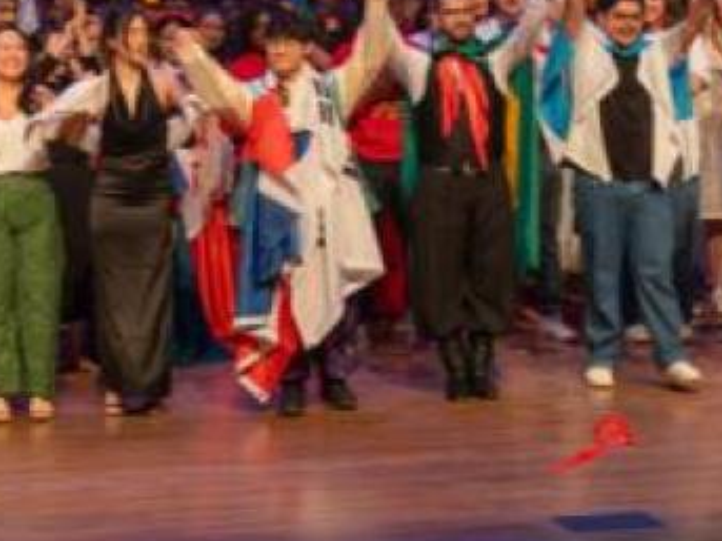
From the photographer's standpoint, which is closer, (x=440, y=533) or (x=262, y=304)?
(x=440, y=533)

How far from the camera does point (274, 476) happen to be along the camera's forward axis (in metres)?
8.77

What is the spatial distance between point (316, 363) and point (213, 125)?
2.71ft

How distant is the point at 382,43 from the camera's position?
9.79 m

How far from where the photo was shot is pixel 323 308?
31.7 feet

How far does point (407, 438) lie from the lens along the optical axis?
935 centimetres

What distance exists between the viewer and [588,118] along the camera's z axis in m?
9.96

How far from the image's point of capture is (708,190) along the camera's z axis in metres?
11.5

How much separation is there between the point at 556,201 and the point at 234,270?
181 centimetres

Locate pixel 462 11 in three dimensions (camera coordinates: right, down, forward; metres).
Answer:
(0.32, -0.82, 10.03)

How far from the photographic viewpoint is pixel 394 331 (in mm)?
11384

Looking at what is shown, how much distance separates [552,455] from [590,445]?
0.21 metres

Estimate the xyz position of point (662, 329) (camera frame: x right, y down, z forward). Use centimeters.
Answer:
(95, 18, 1006)

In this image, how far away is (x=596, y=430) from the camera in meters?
9.39

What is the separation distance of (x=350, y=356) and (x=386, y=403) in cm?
88

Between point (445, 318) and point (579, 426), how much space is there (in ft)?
2.14

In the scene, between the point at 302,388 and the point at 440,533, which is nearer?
the point at 440,533

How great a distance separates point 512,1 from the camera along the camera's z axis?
1108cm

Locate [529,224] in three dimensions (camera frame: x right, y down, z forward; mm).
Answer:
(587, -162, 11135)

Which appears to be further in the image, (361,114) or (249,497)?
(361,114)

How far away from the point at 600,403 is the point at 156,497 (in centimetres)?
192
